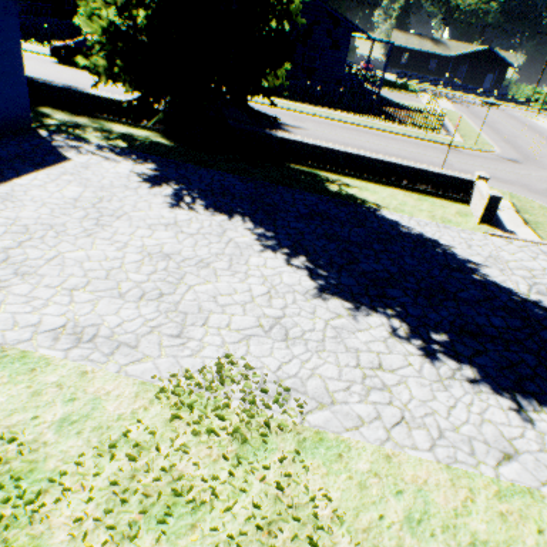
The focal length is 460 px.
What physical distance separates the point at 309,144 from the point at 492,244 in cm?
750

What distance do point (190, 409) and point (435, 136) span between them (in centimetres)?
2822

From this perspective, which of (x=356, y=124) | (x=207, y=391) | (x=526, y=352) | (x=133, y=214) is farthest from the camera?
(x=356, y=124)

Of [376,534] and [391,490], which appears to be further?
[391,490]

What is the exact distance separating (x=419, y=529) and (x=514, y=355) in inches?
182

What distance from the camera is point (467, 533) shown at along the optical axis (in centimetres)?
449

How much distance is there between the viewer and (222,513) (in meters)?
4.29

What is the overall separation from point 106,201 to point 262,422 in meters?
7.70

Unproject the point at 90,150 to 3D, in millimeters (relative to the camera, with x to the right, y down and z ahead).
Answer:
(-5555, -3627, 14688)

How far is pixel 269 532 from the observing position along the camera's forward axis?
13.7ft

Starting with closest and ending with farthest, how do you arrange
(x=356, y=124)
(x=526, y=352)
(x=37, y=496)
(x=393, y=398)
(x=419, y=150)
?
(x=37, y=496), (x=393, y=398), (x=526, y=352), (x=419, y=150), (x=356, y=124)

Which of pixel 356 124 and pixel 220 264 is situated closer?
pixel 220 264

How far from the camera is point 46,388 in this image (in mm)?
5485

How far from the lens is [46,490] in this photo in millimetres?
4243

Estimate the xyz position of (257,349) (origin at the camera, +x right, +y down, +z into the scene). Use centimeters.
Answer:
(-25, 119, 687)

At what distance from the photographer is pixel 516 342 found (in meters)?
8.36

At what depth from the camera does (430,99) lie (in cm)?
4148

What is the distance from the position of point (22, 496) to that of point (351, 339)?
5.14m

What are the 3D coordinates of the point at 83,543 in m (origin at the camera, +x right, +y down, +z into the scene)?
(-1.72, 2.43, 3.82)

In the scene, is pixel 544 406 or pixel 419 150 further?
pixel 419 150

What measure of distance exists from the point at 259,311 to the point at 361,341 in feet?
5.92

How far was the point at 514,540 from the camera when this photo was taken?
14.8 feet

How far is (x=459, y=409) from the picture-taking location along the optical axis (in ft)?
20.8
